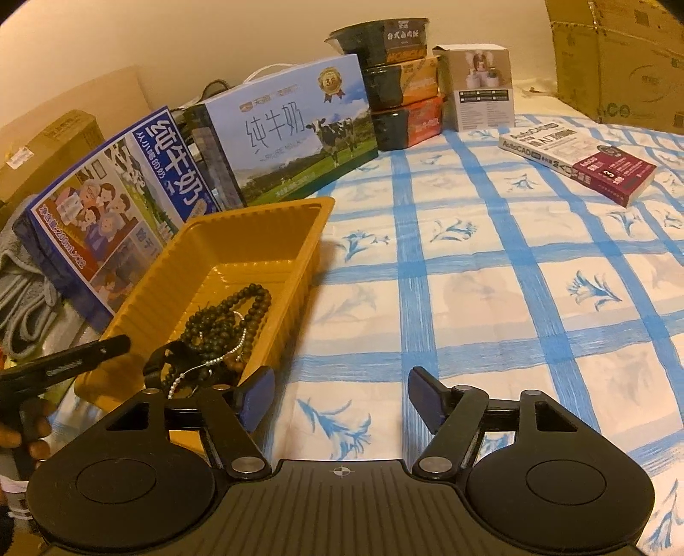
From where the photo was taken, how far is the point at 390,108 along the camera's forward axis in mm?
512

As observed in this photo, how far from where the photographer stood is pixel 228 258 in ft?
1.316

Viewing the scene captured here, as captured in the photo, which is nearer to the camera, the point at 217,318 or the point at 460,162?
the point at 217,318

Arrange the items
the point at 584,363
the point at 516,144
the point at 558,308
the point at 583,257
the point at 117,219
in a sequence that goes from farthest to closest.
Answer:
the point at 516,144 → the point at 117,219 → the point at 583,257 → the point at 558,308 → the point at 584,363

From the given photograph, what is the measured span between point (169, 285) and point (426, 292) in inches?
11.48

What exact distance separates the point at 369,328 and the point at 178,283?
24.3 centimetres

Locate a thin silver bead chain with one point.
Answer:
(211, 361)

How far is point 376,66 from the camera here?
452 millimetres

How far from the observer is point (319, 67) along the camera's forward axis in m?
0.395

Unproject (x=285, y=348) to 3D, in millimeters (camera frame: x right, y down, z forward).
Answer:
(-49, 48, 278)

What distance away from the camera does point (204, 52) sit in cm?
92.8

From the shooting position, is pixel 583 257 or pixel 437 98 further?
pixel 437 98

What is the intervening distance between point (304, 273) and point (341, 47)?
1.487 feet

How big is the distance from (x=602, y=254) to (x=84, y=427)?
61.2 cm

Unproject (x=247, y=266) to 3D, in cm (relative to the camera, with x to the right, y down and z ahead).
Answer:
(-11.9, -3.7, 39.4)

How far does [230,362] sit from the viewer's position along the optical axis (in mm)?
234

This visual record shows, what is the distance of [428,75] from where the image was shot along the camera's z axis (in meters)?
0.491

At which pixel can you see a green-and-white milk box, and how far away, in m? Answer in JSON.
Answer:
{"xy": [291, 128], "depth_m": 0.418}

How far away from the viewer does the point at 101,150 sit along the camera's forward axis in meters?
0.281

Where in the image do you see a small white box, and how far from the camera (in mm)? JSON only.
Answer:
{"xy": [483, 85], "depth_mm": 489}

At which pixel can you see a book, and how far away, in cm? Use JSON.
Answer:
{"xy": [586, 163], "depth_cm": 35.6}

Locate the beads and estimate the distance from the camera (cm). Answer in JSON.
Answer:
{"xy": [226, 315], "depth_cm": 32.1}
